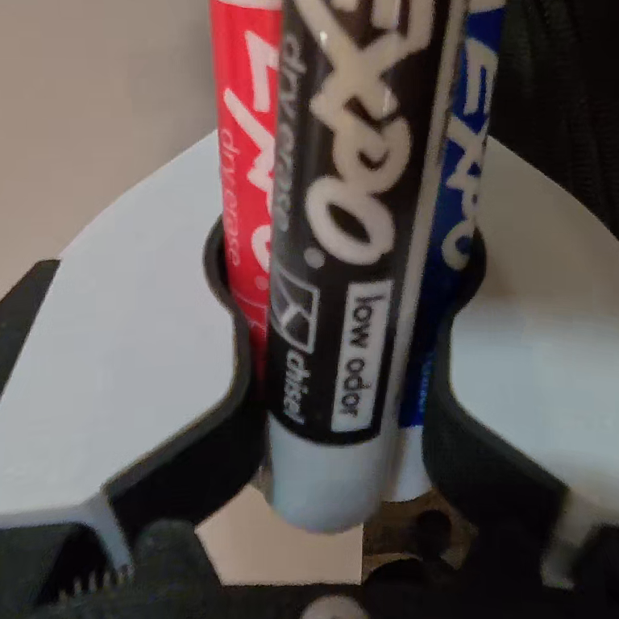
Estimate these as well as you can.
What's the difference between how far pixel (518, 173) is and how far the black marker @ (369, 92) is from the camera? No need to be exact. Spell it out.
Six centimetres.
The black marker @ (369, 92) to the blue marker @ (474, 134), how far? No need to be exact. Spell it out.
Three centimetres.
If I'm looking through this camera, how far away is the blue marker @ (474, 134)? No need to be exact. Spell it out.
Eight centimetres.
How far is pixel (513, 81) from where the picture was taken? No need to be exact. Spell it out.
Twenty-two centimetres.
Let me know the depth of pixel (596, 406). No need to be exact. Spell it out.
Seven centimetres.
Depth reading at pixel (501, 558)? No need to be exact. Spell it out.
Six centimetres.
